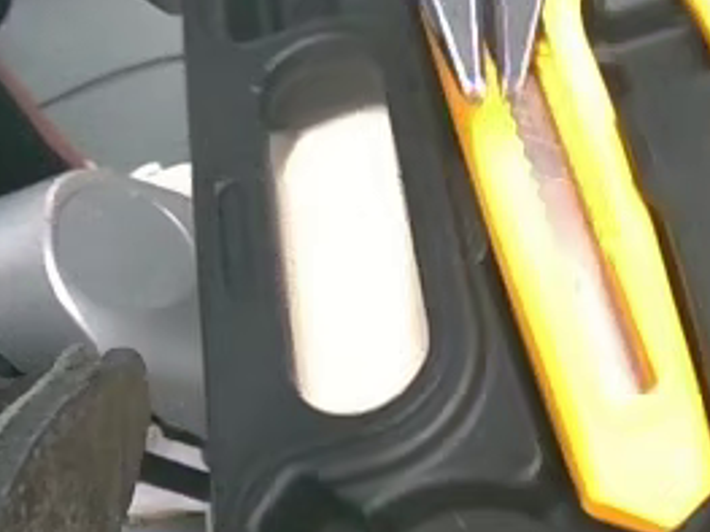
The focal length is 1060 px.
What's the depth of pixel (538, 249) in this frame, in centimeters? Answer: around 18.2 centimeters
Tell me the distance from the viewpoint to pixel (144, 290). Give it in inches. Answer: around 15.2 inches
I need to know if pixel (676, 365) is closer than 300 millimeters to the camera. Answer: yes
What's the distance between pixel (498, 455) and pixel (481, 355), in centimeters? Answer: around 1.7 centimeters
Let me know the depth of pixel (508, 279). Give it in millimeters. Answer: around 184 millimeters
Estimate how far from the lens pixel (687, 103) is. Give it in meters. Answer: around 0.193 meters
